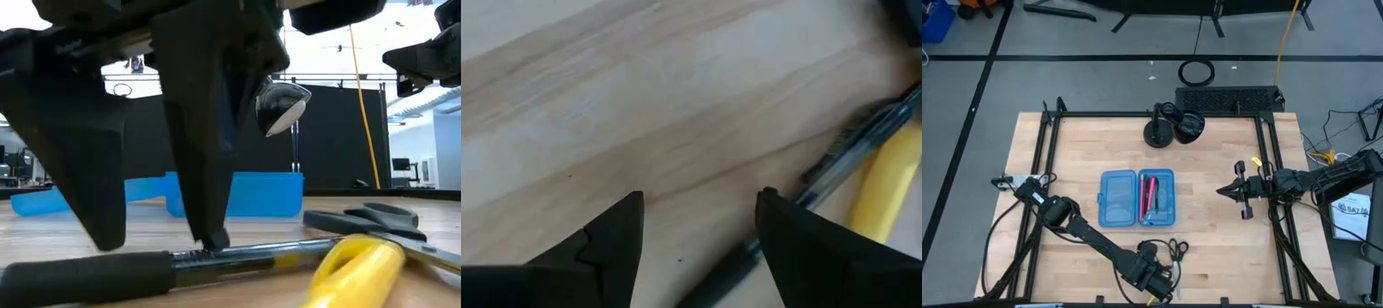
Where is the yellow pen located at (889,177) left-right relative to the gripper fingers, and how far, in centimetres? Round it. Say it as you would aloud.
eight centimetres to the right
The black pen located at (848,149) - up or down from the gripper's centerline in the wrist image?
up
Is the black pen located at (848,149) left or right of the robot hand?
right
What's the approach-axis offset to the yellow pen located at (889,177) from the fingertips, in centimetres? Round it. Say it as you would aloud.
one centimetre
